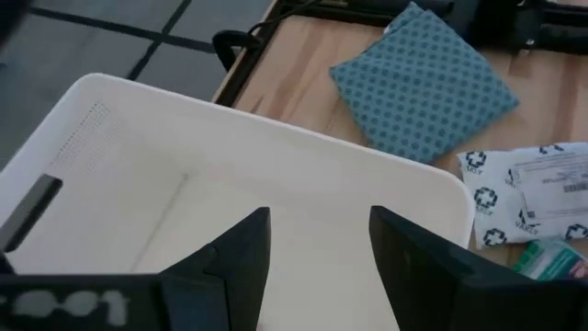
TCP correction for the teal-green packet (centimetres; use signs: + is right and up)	+25, -14
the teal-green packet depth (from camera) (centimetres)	30
